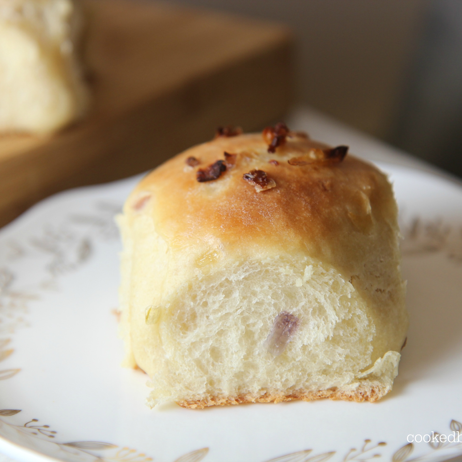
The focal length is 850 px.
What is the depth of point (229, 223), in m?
0.183
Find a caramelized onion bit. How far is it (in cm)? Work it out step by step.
Position in the image: (321, 156)
Endpoints: (288, 162), (348, 151)
Size in pixels = sqrt((348 - 288)**2 + (162 - 151)**2) = 61 px
Physical size ~ 1.4 cm
Distance = focal length * physical size / size in pixels = 850 * 1.4 / 61 = 19.5 cm
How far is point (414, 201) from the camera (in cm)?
25.5
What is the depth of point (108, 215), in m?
0.259
